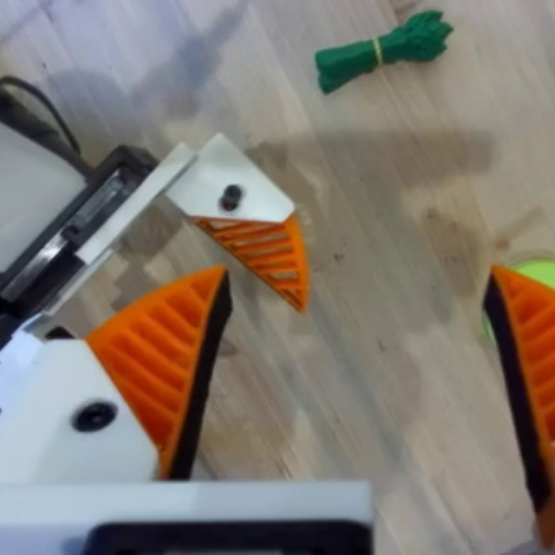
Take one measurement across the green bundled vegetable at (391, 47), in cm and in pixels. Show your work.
Real size: about 10.1 cm
Endpoints: (319, 72), (452, 27)
Size in pixels = sqrt((452 - 319)^2 + (72 - 27)^2) = 140 px
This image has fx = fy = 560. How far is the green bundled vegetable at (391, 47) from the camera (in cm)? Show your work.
Distance from the camera = focal length * real size / size in pixels = 560 * 10.1 / 140 = 40.4 cm
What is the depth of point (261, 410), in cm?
50.3
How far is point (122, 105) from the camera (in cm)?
43.6
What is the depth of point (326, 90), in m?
0.431
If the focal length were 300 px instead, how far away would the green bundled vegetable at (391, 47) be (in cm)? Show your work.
Distance from the camera = focal length * real size / size in pixels = 300 * 10.1 / 140 = 21.6 cm
